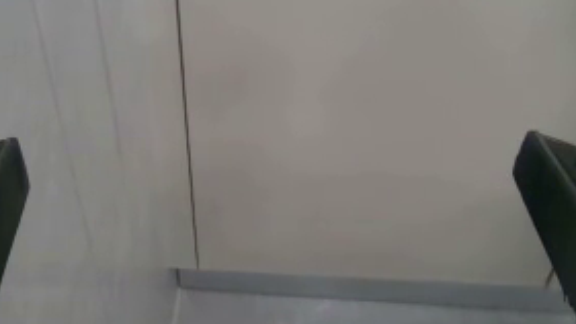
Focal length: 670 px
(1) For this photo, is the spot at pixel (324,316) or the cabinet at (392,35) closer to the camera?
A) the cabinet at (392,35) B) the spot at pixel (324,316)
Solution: A
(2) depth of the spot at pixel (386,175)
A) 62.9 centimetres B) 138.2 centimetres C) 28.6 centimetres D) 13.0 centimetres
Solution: A
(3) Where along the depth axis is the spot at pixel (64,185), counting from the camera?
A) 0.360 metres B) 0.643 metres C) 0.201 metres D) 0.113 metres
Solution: A
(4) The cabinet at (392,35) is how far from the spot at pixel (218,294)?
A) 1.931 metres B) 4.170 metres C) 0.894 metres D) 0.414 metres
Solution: D
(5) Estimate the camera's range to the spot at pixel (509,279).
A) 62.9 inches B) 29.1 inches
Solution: B
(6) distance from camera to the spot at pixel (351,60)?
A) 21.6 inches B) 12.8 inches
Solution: A
